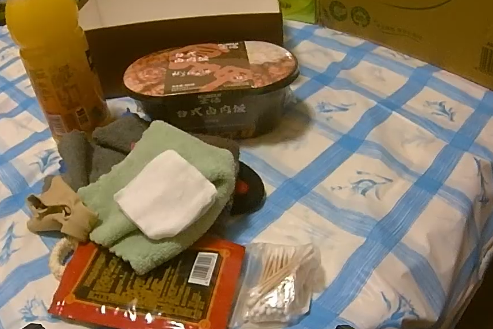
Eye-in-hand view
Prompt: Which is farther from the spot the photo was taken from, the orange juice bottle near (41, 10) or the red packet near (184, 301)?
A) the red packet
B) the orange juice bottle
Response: B)

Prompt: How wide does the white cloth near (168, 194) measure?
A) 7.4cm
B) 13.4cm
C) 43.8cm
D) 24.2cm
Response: A)

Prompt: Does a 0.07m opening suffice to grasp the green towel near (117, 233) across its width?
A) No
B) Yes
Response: A)

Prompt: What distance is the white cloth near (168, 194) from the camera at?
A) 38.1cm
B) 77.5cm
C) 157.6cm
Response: A)

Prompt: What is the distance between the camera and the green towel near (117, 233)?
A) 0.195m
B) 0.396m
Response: B)

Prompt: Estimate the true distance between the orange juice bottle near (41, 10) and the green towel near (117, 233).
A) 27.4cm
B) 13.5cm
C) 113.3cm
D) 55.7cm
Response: A)

